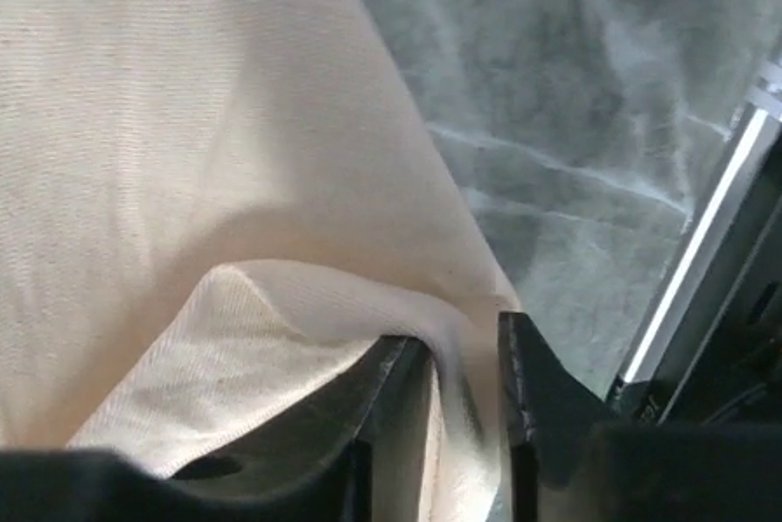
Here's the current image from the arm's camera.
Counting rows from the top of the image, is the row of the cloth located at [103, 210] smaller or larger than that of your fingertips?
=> Smaller.
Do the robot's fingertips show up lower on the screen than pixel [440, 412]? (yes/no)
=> No.
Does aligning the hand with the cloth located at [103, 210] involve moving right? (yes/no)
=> No
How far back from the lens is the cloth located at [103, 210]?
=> About 4.7 inches.
